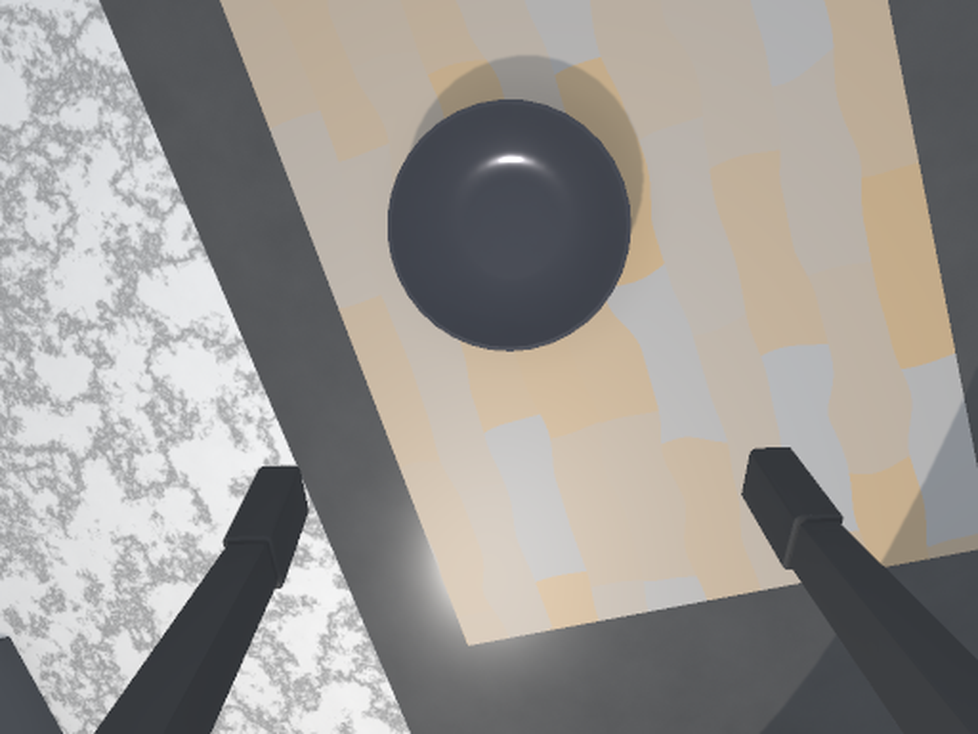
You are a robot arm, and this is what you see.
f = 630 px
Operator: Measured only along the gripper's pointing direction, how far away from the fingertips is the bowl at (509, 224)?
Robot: 13.0 inches
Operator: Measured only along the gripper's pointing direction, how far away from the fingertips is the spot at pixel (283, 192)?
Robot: 14.5 inches
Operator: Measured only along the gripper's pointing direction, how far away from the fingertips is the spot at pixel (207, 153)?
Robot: 15.2 inches
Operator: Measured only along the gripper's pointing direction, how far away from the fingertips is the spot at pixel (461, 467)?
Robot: 11.6 inches
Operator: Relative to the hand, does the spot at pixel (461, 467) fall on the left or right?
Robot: left
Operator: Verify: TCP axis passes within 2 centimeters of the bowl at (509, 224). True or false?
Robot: false
